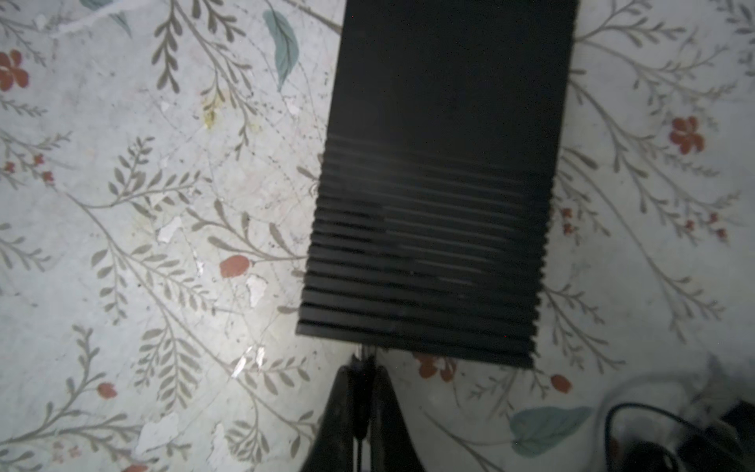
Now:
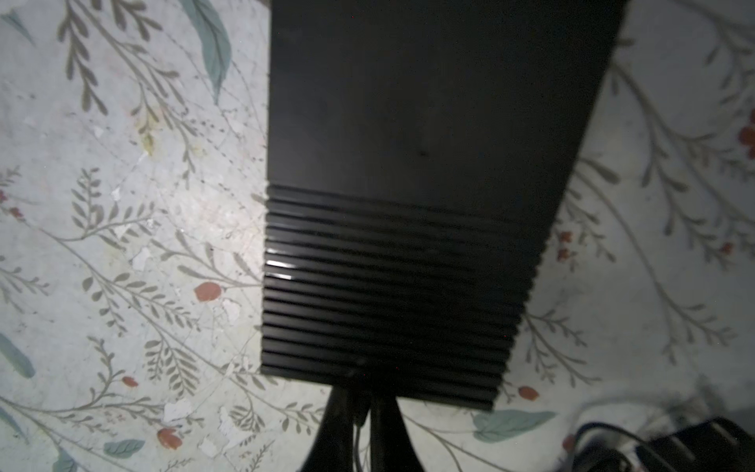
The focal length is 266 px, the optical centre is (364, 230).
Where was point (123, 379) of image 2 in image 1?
[99, 387]
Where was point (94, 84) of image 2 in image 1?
[175, 69]
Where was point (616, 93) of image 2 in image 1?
[581, 103]
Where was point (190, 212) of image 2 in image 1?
[234, 181]
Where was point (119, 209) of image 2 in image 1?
[162, 176]
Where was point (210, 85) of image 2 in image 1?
[276, 77]
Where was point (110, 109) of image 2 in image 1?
[182, 89]
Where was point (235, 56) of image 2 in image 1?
[301, 58]
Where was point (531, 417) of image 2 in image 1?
[568, 417]
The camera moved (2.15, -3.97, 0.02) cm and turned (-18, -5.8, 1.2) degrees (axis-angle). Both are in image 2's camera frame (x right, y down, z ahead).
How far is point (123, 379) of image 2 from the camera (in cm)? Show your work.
Same point in image 1: (99, 387)
Lens distortion: small, but non-square pixels can throw off triangulation
Depth ≈ 11.5 cm
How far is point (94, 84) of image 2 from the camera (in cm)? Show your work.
Same point in image 1: (175, 69)
Lens distortion: small, but non-square pixels can throw off triangulation
Depth ≈ 8.1 cm
